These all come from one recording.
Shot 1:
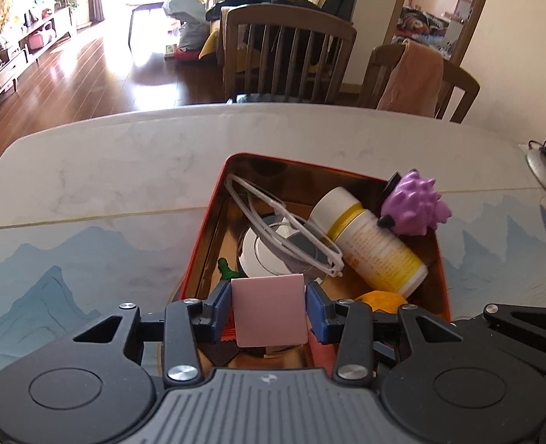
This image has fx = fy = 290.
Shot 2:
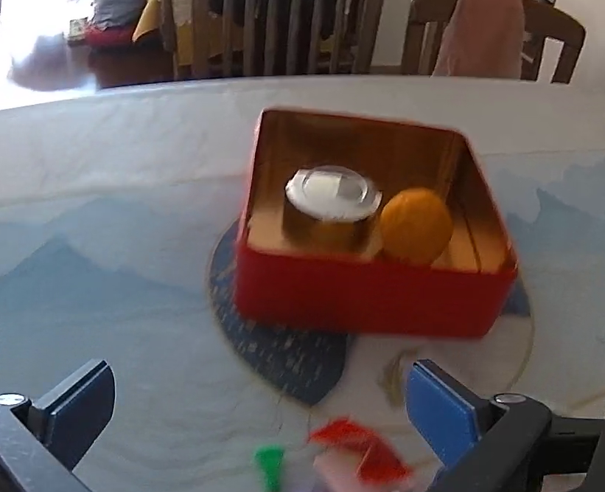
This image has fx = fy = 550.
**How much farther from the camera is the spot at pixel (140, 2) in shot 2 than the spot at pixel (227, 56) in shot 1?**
127.6 cm

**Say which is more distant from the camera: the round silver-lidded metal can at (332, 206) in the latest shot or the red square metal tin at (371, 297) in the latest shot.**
the round silver-lidded metal can

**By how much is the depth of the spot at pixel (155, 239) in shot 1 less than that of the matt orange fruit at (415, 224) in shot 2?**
12.9 cm

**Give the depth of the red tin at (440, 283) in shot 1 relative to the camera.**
around 19.0 cm

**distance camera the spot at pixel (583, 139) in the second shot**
around 63.0 cm

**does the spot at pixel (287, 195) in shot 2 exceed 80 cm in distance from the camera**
nope

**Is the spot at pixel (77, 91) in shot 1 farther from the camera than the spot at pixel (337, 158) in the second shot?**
yep

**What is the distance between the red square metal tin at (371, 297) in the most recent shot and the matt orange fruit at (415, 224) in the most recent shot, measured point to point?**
around 6.9 cm

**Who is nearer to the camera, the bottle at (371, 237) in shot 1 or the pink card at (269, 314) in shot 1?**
the pink card

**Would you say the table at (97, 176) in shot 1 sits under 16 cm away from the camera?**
nope

